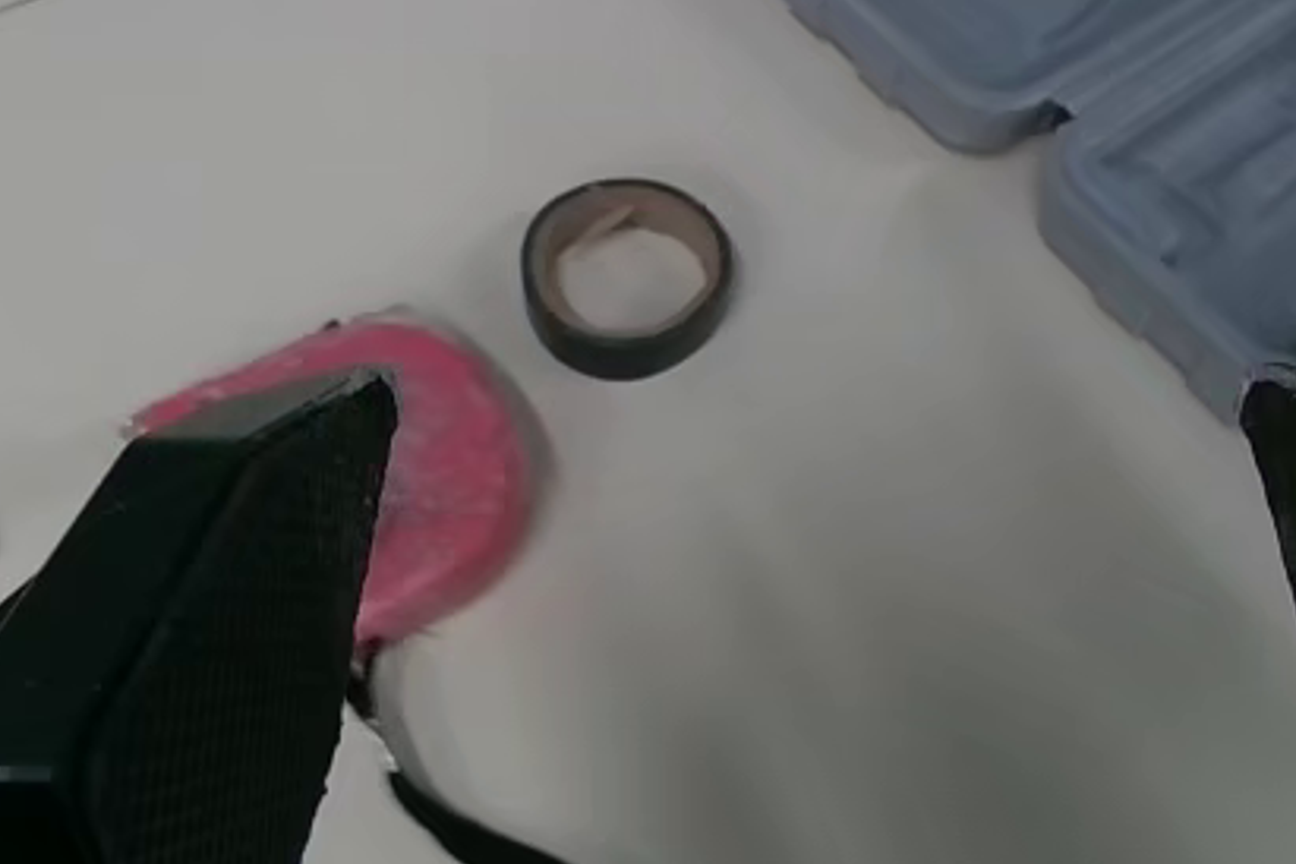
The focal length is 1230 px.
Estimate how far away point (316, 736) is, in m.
0.08
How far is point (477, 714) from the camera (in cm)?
21.1
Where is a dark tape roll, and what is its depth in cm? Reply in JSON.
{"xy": [591, 209], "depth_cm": 26.4}
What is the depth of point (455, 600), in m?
0.21
